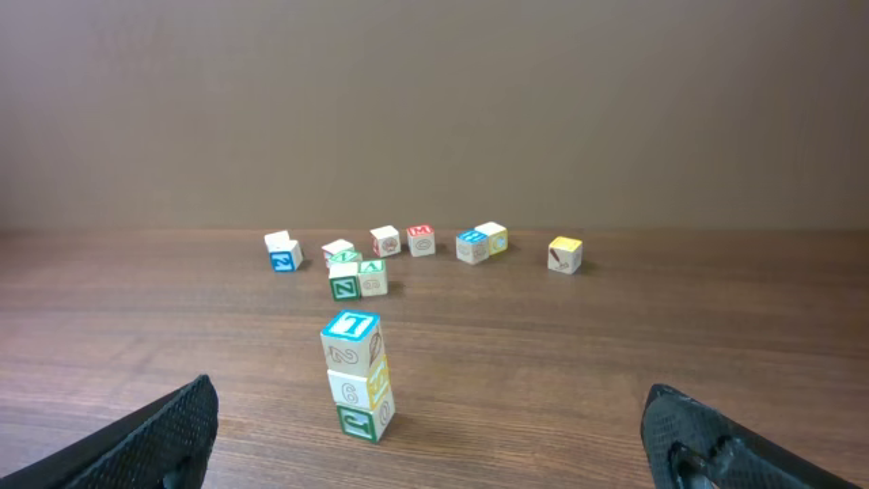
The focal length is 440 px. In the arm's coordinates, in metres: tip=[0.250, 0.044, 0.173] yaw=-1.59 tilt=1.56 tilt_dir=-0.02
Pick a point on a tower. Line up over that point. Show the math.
Tower: pixel (356, 378)
Spot straight below the gripper: below the picture
Error right in the picture ~ -0.058 m
Error up in the picture ~ 0.153 m
Picture right, in the arm's axes = (cos(yaw), sin(yaw)) = (cos(-1.59), sin(-1.59)) = (-0.019, -1.000)
Picture up, in the arm's axes = (-sin(yaw), cos(yaw)) = (1.000, -0.019)
Move = error right * picture right + error up * picture up = -0.058 * (-0.019, -1.000) + 0.153 * (1.000, -0.019) = (0.154, 0.055) m
New position = tip + move = (0.250, 0.044) + (0.154, 0.055) = (0.404, 0.099) m
Distance to move = sqrt(0.154**2 + 0.055**2) = 0.164 m
Lined up to begin with (within 0.02 m)? 0.164 >= 0.02, so no
